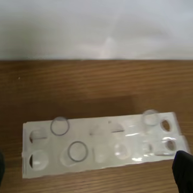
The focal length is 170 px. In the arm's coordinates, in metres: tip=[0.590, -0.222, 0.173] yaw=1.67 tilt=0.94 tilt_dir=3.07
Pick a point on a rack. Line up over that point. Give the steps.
Rack: pixel (102, 144)
Where the gripper would land: (71, 169)
Error right in the picture ≈ 0.031 m
Error up in the picture ≈ 0.026 m
Picture right, in the arm's axes = (cos(yaw), sin(yaw)) = (cos(1.67), sin(1.67)) = (-0.099, 0.995)
Picture up, in the arm's axes = (-sin(yaw), cos(yaw)) = (-0.995, -0.099)
Move = error right × picture right + error up × picture up = 0.031 × (-0.099, 0.995) + 0.026 × (-0.995, -0.099) = (-0.029, 0.028) m
New position = tip + move = (0.590, -0.222) + (-0.029, 0.028) = (0.561, -0.194) m
Distance to move = √((-0.029)² + 0.028²) = 0.040 m
Lined up before the move (within 0.02 m)? 0.040 ≥ 0.02, so no
